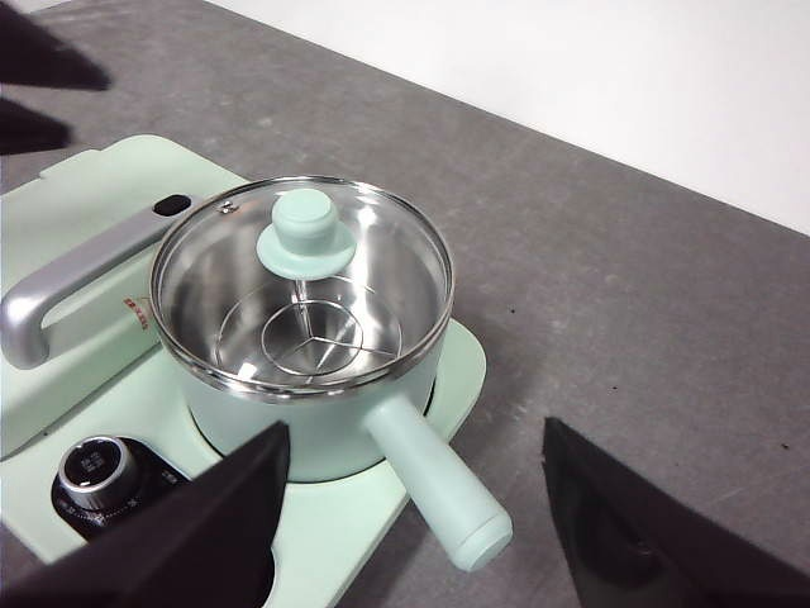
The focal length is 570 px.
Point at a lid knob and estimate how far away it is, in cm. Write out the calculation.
Position in the image: (308, 246)
Edges: (291, 279), (328, 198)
Span in pixels = √((328 - 291)² + (279 - 198)²) = 89 px
Physical span ≈ 4.3 cm
Depth = focal length · physical span / span in pixels = 570 · 4.3 / 89 = 27.5 cm
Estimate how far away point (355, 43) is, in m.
0.78
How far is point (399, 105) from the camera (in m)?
0.71
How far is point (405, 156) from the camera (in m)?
0.64
